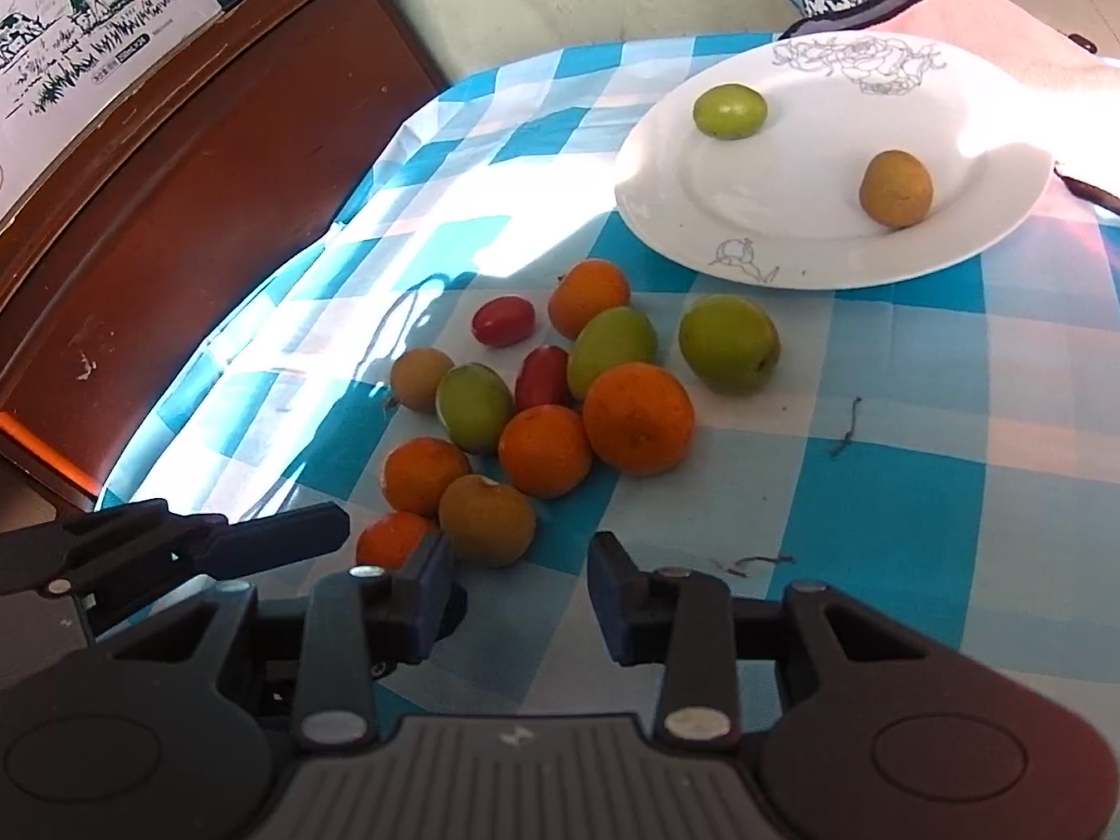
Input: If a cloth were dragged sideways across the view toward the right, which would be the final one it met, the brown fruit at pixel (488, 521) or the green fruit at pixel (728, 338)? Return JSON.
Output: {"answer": "the green fruit"}
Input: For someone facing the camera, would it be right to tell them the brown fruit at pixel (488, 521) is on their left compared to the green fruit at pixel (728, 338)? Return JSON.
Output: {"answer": "no"}
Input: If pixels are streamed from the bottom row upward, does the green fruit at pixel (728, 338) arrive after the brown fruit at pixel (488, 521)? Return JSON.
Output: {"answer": "yes"}
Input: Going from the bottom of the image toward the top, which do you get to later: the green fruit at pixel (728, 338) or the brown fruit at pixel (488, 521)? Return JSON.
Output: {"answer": "the green fruit"}
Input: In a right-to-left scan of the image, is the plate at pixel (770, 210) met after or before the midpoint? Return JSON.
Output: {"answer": "before"}
